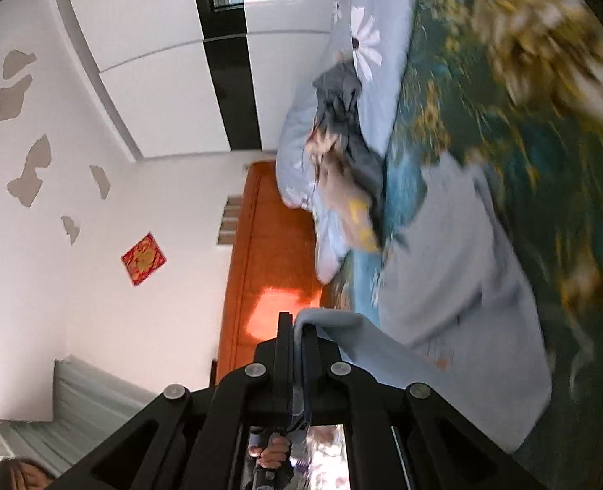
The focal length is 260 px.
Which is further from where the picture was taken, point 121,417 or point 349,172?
point 121,417

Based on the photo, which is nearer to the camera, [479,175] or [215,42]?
[479,175]

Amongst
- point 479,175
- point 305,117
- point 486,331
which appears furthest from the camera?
point 305,117

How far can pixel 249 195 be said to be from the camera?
1.785 meters

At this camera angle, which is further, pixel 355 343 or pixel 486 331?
pixel 486 331

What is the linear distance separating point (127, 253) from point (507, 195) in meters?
2.226

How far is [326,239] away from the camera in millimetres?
1067

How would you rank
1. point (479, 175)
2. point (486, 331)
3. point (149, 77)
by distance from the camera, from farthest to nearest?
1. point (149, 77)
2. point (479, 175)
3. point (486, 331)

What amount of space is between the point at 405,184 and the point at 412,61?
22.3 centimetres

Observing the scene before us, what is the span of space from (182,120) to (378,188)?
76.91 inches

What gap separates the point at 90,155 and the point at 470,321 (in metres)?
2.615

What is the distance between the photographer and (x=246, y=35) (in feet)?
3.913

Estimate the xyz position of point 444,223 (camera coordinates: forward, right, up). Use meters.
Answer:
(0.276, 0.172, 0.027)

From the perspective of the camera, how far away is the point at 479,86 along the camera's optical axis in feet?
0.561

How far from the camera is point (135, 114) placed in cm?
167.1

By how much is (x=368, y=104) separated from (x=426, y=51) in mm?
219

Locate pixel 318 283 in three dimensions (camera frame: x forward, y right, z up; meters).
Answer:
(1.445, 0.094, -0.218)

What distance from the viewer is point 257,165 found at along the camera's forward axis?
1908 mm

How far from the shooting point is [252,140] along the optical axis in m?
2.048

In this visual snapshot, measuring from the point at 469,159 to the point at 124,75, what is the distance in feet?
7.304

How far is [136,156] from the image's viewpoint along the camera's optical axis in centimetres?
213.8

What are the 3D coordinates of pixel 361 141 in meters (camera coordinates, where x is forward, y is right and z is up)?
(0.539, 0.137, 0.233)

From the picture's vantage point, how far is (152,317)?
152.5cm
